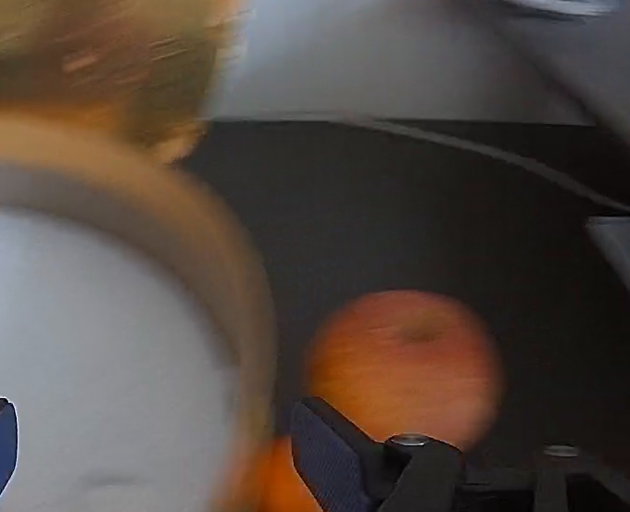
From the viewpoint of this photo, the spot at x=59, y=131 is 36.3 centimetres away.
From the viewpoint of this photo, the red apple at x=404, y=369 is 26.6 centimetres away.
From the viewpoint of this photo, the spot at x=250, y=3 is 50.7 centimetres away.
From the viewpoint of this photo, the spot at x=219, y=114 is 55.7 centimetres away.
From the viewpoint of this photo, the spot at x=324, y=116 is 57.1 centimetres away.
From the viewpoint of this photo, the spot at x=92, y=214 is 37.7 centimetres away.
